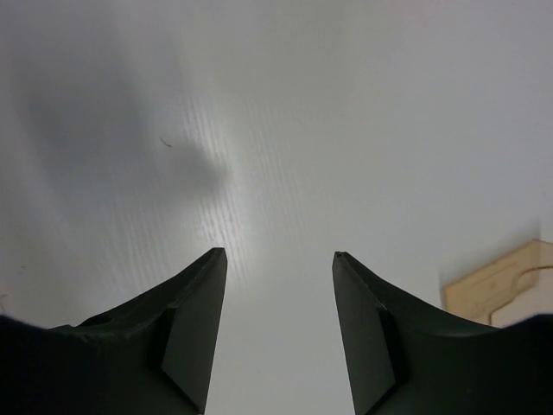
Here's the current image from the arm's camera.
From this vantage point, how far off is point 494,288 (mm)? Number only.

420

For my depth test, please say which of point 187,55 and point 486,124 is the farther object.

point 486,124

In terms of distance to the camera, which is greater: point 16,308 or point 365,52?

point 365,52

